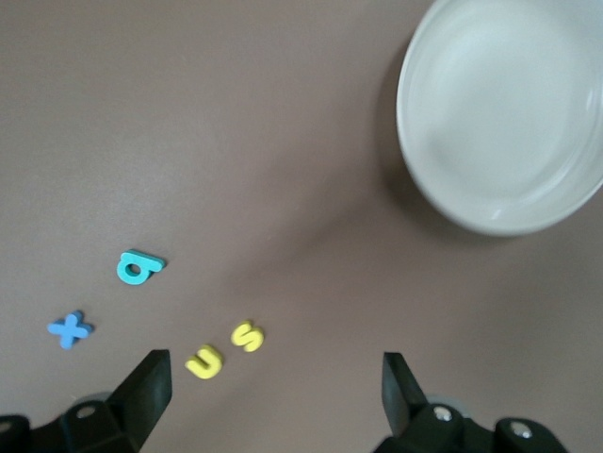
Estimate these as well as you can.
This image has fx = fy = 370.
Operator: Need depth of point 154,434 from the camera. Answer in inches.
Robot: 12.7 inches
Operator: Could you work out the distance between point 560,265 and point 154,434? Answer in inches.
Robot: 15.7 inches
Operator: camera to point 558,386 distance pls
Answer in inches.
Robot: 14.1 inches
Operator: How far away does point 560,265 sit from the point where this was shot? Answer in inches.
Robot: 13.1 inches
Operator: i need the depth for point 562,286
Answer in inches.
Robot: 13.3 inches
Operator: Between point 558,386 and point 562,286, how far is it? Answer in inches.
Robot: 4.1 inches
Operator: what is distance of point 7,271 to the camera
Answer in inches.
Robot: 11.2 inches
